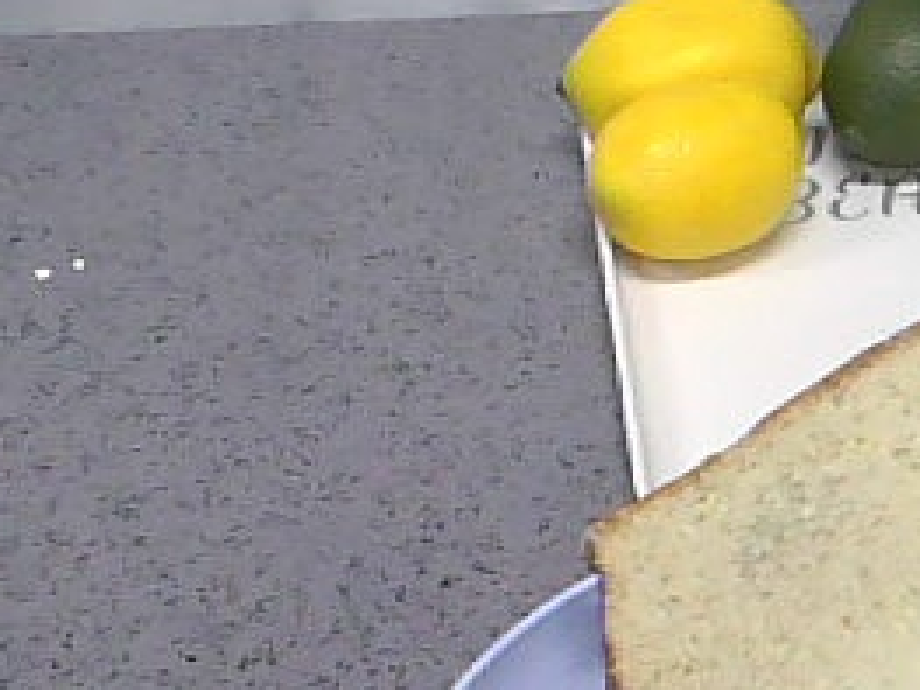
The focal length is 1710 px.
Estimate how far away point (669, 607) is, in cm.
35.3
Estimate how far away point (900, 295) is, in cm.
55.6
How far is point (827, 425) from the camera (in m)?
0.351
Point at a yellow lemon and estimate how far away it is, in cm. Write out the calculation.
Position in the image: (697, 169)
Endpoints: (592, 168), (799, 168)
Span in the image = 799 − 592 = 207 px
Physical span ≈ 6.7 cm
Distance = focal length × physical span ÷ span in the image = 1710 × 6.7 ÷ 207 = 55.3 cm
